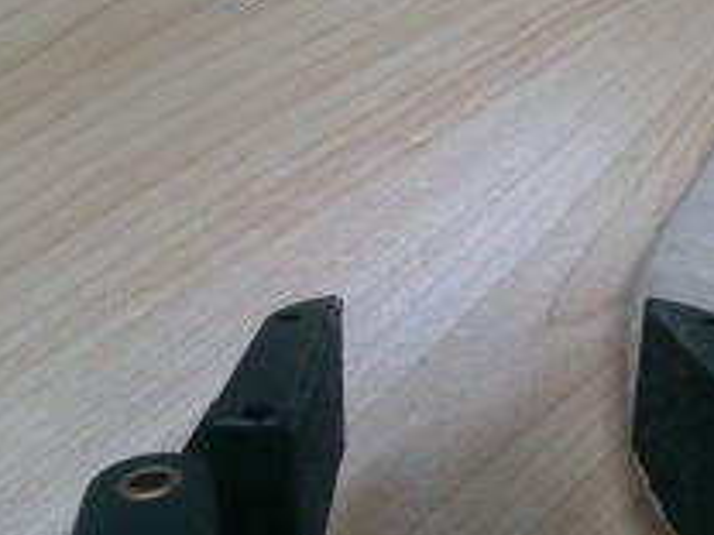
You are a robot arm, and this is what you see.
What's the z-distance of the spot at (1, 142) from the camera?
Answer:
6.4 inches
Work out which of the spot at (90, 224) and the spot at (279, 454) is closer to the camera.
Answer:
the spot at (279, 454)
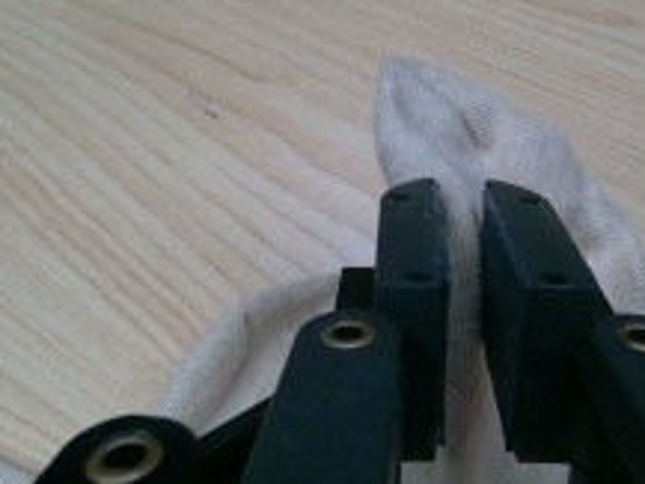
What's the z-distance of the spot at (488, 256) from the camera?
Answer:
3.8 inches
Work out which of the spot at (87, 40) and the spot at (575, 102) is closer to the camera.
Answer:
the spot at (575, 102)
